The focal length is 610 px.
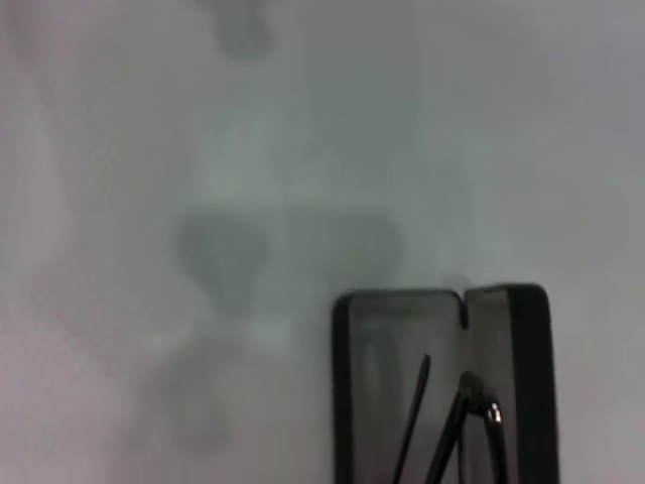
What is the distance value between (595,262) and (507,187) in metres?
0.075

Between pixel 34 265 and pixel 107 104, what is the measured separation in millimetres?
67

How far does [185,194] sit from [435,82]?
0.151 m

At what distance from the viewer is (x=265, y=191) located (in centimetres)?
26.4

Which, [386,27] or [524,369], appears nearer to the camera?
[524,369]

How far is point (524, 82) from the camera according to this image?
0.354 metres

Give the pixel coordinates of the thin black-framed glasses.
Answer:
[459,428]

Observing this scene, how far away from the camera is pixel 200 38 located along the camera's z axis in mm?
260

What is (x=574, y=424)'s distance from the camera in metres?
0.339

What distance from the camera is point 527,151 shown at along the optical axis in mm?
349

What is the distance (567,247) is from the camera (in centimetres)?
35.1

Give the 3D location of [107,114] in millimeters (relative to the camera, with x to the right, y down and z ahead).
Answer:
(-85, -50, 237)

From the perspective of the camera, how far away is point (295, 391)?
0.854 ft

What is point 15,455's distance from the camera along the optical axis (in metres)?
0.209

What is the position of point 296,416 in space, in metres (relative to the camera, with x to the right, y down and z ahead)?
(-0.014, 0.073, 0.259)

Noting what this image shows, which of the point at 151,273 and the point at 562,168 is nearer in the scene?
the point at 151,273

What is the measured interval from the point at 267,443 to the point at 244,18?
0.601 ft

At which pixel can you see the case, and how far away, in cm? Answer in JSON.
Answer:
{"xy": [353, 393], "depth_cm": 27.3}

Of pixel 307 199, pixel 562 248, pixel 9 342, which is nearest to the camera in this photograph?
pixel 9 342
